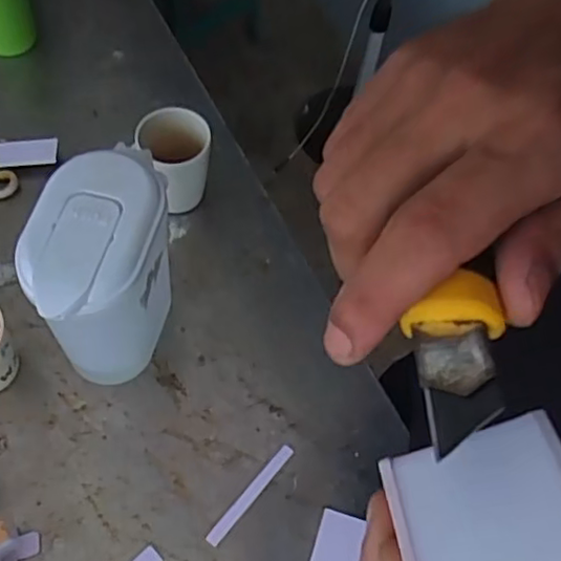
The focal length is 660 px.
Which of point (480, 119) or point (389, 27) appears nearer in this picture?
point (480, 119)

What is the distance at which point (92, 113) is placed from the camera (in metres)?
0.771

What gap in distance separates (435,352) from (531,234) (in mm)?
42

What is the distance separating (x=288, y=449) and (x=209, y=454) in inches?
2.86

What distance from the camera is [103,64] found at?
31.99 inches

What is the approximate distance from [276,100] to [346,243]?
5.827ft

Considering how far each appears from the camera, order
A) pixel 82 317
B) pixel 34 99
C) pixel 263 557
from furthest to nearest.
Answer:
pixel 34 99, pixel 263 557, pixel 82 317

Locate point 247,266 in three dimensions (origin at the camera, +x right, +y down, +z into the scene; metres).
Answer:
(-0.035, -0.014, 0.689)

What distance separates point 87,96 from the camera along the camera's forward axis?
771mm

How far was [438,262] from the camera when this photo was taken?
178 mm

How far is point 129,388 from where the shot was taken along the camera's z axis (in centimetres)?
61.4

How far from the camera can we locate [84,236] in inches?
18.72

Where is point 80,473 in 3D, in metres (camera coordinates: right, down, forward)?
(-0.180, 0.174, 0.571)

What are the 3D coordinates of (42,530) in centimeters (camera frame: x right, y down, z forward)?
(-20.6, 21.7, 54.5)

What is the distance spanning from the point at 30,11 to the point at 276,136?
111.1 cm

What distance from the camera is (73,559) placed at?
1.761 ft

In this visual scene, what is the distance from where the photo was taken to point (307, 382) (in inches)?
24.77

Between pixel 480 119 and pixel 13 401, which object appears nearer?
pixel 480 119

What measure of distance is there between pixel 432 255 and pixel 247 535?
1.481ft

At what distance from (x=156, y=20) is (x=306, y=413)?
560mm

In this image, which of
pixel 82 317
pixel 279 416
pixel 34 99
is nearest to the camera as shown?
pixel 82 317

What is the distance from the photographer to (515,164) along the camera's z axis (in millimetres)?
181

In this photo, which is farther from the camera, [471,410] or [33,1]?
[33,1]
